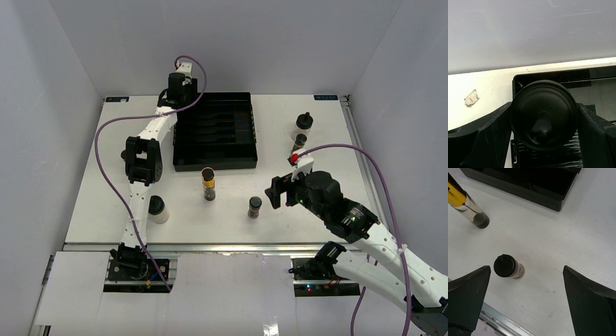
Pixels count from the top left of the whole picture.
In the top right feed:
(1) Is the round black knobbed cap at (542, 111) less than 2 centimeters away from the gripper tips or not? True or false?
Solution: false
